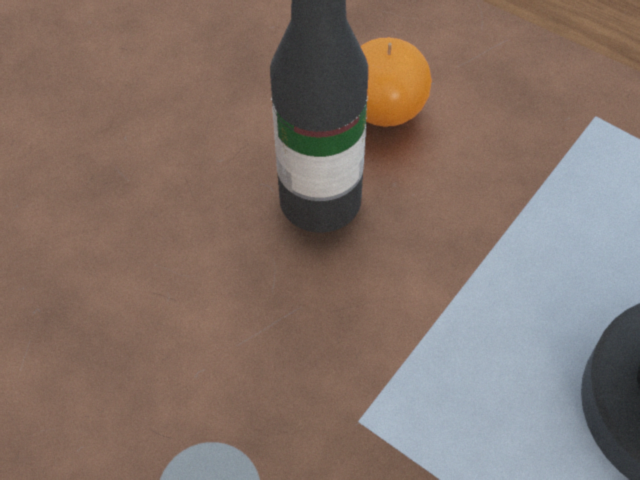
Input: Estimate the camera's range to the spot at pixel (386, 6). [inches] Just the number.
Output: 31.4
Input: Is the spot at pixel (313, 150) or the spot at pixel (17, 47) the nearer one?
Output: spot at pixel (313, 150)
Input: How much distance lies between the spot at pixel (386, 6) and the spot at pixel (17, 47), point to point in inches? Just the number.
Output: 12.0
